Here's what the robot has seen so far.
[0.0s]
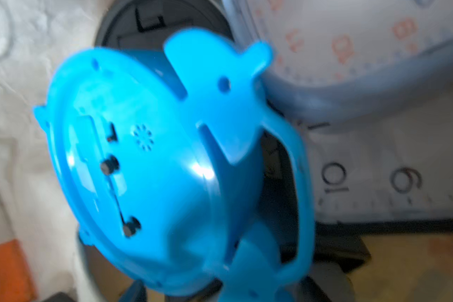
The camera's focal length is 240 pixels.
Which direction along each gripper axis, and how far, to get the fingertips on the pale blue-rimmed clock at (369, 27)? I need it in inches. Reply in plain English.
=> Expressed in the hand's own frame, the displacement to the pale blue-rimmed clock at (369, 27) is 1.9 inches right, 3.5 inches up and 0.9 inches forward.
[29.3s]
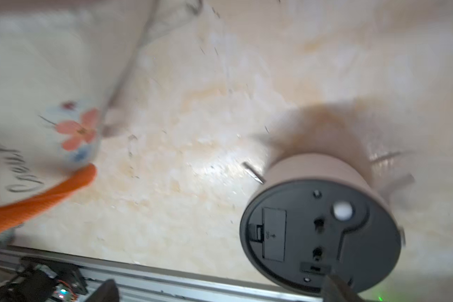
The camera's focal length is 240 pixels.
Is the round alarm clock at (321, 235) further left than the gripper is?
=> No.
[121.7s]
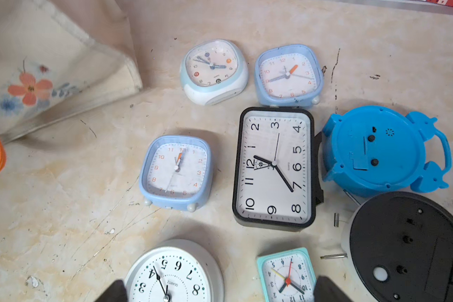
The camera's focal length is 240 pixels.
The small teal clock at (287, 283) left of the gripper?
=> No.
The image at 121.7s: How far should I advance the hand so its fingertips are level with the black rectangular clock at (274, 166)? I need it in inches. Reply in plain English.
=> The approach-axis offset between the TCP and the black rectangular clock at (274, 166) is 8.1 inches.
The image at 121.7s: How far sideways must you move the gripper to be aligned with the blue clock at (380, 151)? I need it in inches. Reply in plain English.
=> The horizontal offset in the image from the tool tip to the blue clock at (380, 151) is 7.9 inches right.
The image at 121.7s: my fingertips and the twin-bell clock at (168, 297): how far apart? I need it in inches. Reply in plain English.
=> From the end effector fingertips to the twin-bell clock at (168, 297) it is 7.7 inches.
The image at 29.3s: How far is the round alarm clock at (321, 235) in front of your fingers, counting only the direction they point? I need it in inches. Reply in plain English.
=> Moving straight along its axis, the tool tip reaches the level of the round alarm clock at (321, 235) after 2.8 inches.
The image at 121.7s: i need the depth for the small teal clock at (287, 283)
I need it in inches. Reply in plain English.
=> The distance between the lens and the small teal clock at (287, 283) is 10.4 inches.
